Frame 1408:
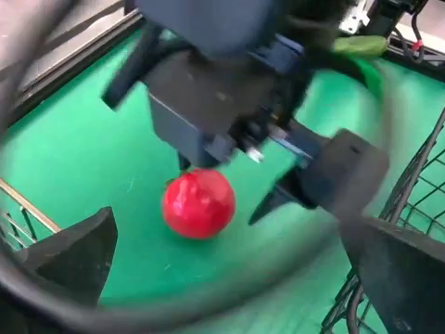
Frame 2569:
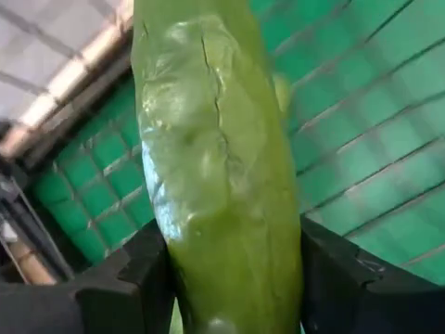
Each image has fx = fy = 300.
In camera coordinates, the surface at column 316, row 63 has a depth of 199 millimeters.
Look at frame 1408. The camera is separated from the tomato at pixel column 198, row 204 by 258 millimeters.
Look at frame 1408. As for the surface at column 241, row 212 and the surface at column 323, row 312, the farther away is the surface at column 241, row 212.
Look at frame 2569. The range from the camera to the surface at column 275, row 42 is 201 millimeters.
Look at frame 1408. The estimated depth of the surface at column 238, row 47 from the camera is 103 millimeters.
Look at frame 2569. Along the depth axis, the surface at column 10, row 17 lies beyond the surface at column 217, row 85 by 146 millimeters.
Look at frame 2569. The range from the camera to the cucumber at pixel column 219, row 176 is 76 millimeters.
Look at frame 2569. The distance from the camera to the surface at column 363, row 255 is 73 millimeters.
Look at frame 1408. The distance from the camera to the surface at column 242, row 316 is 266 millimeters.
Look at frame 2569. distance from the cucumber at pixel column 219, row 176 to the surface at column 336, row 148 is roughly 147 millimeters
